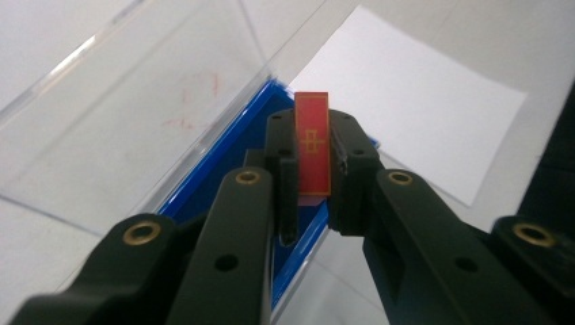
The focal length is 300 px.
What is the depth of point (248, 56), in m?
0.22
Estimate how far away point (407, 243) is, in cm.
6.2
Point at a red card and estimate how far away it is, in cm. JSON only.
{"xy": [312, 144], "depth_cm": 10.4}
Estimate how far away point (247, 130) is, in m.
0.19
